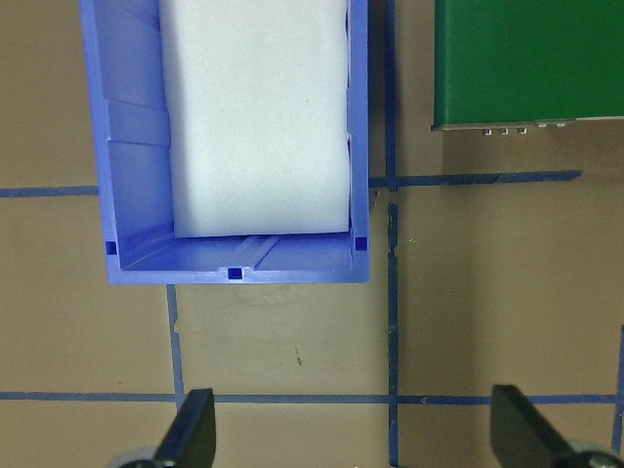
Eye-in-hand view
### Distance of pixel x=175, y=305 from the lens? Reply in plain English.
Pixel x=175, y=305 sits 49.7 cm from the camera.

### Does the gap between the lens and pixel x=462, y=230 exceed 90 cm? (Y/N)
N

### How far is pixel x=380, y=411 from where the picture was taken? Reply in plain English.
The camera is separated from pixel x=380, y=411 by 49.5 cm.

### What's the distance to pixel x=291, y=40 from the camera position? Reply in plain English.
The distance between the lens and pixel x=291, y=40 is 41.0 cm.

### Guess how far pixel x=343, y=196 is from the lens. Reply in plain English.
From the lens, pixel x=343, y=196 is about 42.7 cm away.

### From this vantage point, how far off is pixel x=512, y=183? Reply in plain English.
Looking through the camera, pixel x=512, y=183 is about 44.2 cm away.

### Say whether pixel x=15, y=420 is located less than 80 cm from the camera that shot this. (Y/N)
Y

